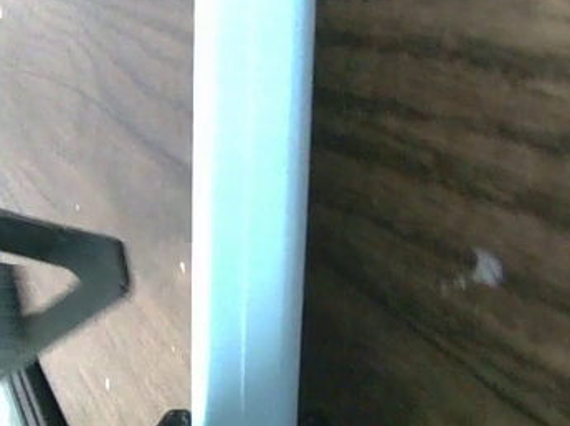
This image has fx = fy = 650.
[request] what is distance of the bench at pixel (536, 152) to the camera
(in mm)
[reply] 87 millimeters
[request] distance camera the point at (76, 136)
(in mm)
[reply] 274 millimeters
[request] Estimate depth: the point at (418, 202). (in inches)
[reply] 4.2 inches
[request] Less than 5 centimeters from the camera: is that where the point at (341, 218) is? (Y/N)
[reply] N
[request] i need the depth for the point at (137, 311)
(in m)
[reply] 0.227 meters
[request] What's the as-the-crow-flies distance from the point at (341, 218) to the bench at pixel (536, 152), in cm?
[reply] 4.3 centimeters
